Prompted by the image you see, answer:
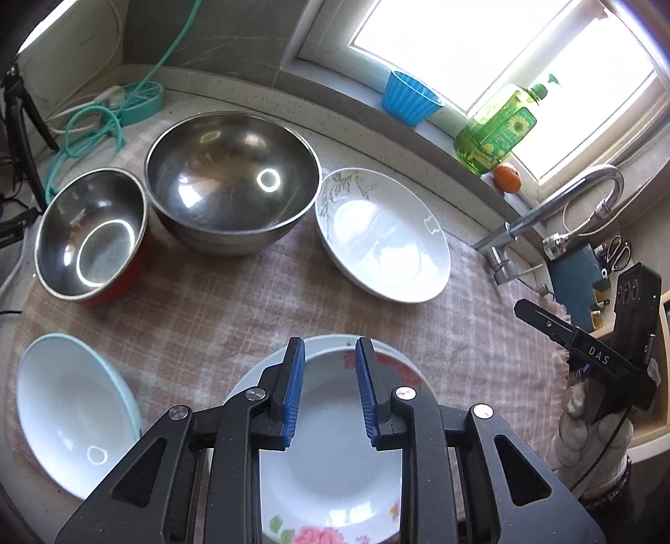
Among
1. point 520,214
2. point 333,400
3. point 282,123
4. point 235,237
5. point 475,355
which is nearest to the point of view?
point 235,237

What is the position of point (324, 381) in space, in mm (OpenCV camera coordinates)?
(-4, 75, 176)

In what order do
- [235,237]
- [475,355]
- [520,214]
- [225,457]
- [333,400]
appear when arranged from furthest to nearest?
[520,214] → [475,355] → [333,400] → [235,237] → [225,457]

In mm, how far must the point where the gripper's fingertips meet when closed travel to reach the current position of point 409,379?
108

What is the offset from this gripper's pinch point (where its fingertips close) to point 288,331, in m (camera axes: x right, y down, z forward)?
(-0.036, 0.011, 0.083)

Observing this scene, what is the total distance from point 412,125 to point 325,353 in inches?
16.77

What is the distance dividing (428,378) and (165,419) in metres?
0.256

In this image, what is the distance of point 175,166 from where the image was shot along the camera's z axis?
0.173 metres

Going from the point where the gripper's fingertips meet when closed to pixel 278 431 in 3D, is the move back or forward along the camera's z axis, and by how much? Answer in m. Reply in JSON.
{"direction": "back", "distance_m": 0.063}

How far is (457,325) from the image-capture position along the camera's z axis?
0.991 feet

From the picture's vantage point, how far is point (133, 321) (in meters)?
0.161

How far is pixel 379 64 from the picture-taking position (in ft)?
1.212

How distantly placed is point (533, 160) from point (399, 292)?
665 mm

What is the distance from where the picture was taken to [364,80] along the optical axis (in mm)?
402

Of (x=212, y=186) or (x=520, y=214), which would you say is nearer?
(x=212, y=186)

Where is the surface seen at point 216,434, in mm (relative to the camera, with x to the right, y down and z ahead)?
(-33, 45, 58)

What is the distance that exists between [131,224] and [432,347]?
0.324 metres

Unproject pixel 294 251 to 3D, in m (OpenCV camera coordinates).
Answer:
(-0.035, -0.026, 0.248)

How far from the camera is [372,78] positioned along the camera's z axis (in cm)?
39.6

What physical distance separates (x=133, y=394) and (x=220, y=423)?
0.149 meters

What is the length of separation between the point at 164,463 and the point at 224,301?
6.54 inches

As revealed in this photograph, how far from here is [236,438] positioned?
58mm

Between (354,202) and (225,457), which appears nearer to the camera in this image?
(225,457)

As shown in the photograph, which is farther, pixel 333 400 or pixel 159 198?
pixel 333 400

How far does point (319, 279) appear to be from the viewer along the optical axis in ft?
0.806

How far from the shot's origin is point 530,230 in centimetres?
50.3

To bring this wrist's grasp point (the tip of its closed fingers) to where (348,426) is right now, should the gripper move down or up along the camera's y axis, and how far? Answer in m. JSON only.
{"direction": "down", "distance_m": 0.092}
